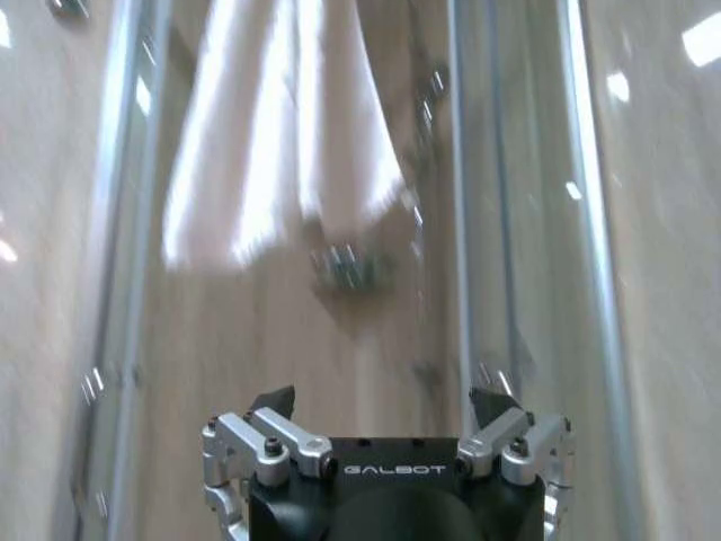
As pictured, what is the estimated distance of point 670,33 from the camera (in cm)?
48.8

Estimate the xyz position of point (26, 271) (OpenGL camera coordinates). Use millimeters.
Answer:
(-621, 5, -672)

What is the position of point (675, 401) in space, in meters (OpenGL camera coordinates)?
(0.463, -0.142, -0.543)

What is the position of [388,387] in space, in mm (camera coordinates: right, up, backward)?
(47, -167, -729)

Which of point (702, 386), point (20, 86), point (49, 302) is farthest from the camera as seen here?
point (20, 86)

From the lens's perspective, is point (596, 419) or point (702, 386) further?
point (596, 419)

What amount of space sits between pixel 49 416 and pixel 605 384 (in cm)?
88.7

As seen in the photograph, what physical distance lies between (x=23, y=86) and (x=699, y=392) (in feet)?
4.019

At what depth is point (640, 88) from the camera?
0.509 m

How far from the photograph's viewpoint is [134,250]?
575mm

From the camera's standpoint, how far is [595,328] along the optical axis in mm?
584

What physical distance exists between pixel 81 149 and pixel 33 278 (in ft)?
0.650

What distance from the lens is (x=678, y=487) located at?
1.731ft

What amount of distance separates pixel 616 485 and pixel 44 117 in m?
1.131

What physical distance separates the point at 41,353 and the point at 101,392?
0.576ft

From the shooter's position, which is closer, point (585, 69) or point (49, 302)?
point (585, 69)

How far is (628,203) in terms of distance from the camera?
570 mm

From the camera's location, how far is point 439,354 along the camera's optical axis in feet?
2.367

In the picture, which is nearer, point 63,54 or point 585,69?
point 585,69

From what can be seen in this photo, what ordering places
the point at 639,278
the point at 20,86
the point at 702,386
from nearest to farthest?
the point at 702,386
the point at 639,278
the point at 20,86

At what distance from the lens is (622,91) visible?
521mm

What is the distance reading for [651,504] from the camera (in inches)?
21.22

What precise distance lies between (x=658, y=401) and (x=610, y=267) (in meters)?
0.167
